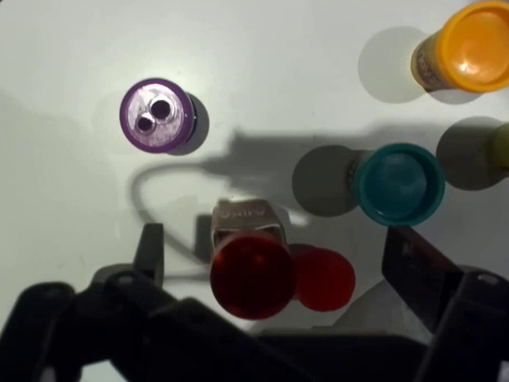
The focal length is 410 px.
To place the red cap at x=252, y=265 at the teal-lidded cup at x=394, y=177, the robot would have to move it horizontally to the right in the image.
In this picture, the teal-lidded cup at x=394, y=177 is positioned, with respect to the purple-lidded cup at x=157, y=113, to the right.
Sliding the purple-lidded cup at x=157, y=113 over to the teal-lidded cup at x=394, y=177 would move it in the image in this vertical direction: down.
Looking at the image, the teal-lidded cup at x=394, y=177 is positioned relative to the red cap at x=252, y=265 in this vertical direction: up.
